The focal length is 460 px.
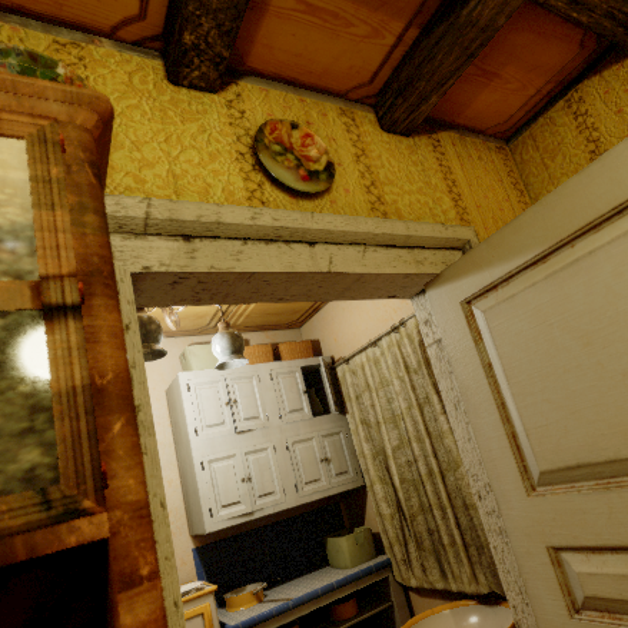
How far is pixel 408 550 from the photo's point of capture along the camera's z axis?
10.1ft

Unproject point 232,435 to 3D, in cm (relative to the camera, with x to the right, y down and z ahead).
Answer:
(-58, 89, 332)

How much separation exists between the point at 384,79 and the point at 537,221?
913 millimetres

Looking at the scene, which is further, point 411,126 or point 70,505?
point 411,126

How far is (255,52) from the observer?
1642mm

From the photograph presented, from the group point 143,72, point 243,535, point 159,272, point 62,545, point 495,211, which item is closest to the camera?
point 62,545

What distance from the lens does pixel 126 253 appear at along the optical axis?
119 centimetres

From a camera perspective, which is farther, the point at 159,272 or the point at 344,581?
the point at 344,581

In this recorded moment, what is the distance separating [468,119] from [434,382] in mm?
1436

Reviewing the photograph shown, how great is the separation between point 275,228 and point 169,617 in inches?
39.8

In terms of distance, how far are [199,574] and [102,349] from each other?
324cm

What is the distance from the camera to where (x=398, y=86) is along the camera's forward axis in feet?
6.09

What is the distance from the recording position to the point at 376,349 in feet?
11.0

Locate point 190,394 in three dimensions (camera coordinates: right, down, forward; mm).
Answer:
(-870, 585, 3312)

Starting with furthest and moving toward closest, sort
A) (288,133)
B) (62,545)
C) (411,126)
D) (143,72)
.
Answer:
(411,126) > (288,133) > (143,72) > (62,545)

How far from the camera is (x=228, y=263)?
1.31 metres

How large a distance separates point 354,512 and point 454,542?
1265 millimetres

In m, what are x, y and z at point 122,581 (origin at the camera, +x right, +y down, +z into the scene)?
(-0.23, 0.33, 0.55)

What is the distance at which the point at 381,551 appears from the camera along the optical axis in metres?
3.52

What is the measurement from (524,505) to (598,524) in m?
0.24

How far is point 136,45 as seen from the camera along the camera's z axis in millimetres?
1532

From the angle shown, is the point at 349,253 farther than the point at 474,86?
No

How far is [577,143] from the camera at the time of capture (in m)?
2.10
